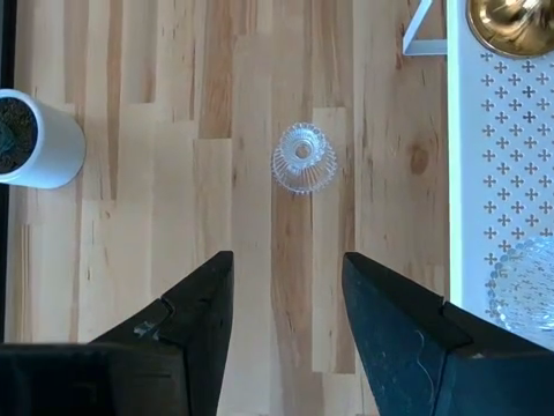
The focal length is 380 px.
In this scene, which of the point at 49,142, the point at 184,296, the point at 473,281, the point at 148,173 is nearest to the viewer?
the point at 184,296

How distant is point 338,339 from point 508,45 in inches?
11.52

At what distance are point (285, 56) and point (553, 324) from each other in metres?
0.339

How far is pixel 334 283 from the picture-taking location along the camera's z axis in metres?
0.395

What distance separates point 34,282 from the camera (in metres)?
0.422

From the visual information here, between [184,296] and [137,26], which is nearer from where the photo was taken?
[184,296]

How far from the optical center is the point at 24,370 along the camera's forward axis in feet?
0.111

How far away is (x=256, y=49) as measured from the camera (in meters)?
0.418

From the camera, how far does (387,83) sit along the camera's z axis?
404 mm

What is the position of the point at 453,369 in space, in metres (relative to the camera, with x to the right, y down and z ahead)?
(0.026, 0.024, 0.057)

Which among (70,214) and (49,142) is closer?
(49,142)

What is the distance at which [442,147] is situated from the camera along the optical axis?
395 millimetres

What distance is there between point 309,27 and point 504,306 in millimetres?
333

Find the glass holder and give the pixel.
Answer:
(304, 158)

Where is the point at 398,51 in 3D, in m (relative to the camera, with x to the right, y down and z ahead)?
(0.129, -0.166, 0.405)

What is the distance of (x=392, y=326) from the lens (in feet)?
0.247

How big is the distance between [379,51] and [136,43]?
0.276 meters

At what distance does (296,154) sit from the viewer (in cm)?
31.9
